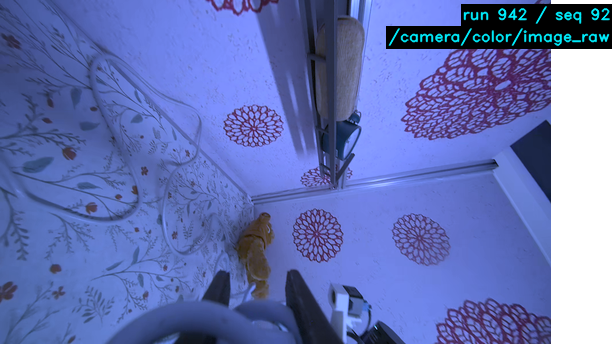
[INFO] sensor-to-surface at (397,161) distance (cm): 71.1
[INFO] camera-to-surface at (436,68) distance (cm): 39.5
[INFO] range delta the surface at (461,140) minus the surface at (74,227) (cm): 35.7
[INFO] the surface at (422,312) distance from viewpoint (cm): 62.9
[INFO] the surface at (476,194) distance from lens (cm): 71.3
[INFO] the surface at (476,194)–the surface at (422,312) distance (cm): 45.0
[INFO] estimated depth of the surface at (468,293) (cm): 61.6
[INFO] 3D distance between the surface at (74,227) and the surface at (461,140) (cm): 94.6
